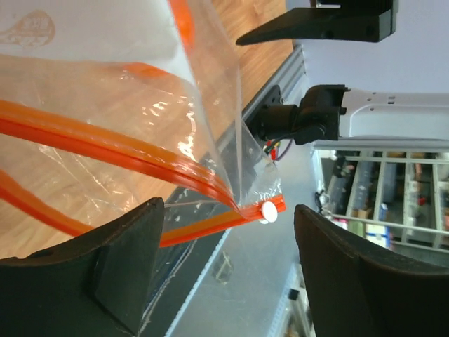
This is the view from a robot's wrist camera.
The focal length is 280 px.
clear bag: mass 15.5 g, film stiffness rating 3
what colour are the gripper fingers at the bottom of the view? the gripper fingers are black.
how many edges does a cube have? a cube has 12 edges.
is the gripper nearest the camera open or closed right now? it's open
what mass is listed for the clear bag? 15.5 g
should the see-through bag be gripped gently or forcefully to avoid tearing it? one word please gently
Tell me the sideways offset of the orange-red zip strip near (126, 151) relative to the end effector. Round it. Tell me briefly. Roughly 3 centimetres left for the orange-red zip strip near (126, 151).
